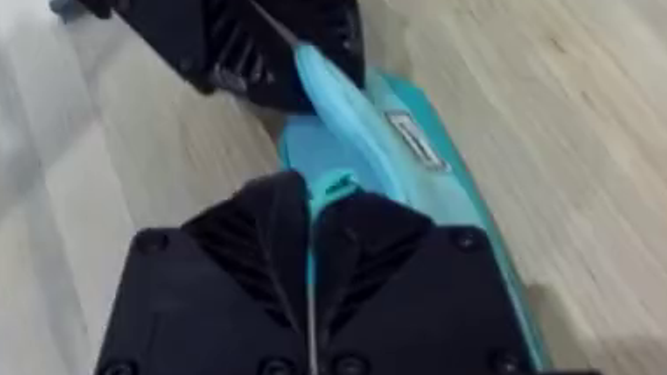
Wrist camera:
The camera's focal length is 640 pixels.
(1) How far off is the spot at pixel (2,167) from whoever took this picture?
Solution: Approximately 38.8 cm.
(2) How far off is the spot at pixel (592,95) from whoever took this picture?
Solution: Approximately 29.4 cm.
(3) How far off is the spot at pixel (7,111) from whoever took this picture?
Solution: Approximately 39.6 cm.
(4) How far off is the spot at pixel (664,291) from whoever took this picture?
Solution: Approximately 26.9 cm.
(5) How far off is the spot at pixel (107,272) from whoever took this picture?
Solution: Approximately 35.0 cm.
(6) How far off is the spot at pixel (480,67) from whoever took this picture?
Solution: Approximately 31.2 cm.
